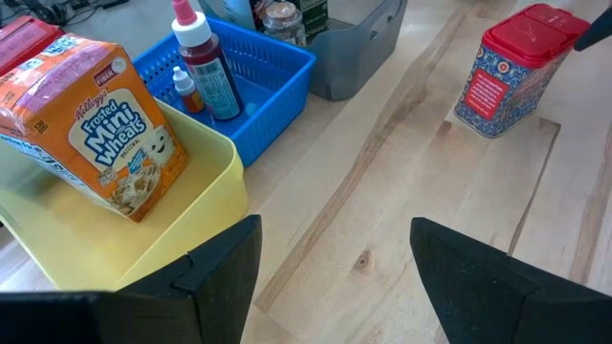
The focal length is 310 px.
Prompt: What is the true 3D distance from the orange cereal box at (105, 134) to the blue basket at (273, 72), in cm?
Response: Looks like 16 cm.

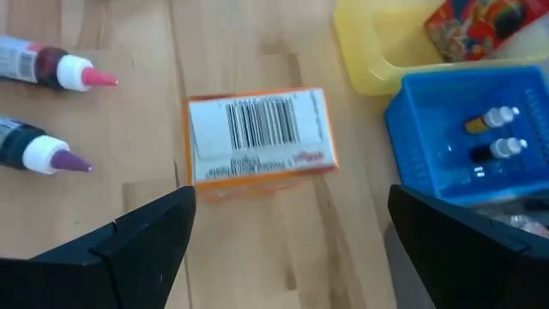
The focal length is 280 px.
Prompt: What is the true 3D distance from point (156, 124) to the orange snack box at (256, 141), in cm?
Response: Looks like 16 cm.

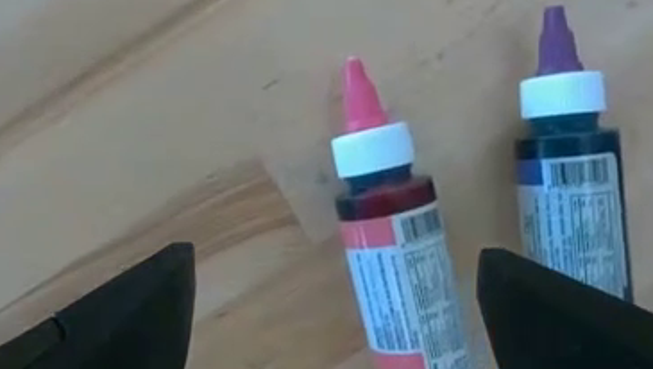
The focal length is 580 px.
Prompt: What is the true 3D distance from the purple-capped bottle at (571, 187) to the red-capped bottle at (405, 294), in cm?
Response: Looks like 7 cm.

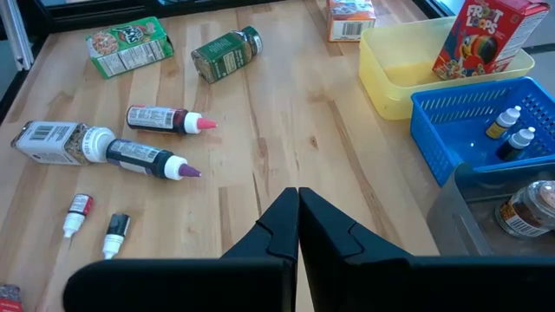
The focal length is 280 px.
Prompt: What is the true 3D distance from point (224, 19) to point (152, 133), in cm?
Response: Looks like 29 cm.

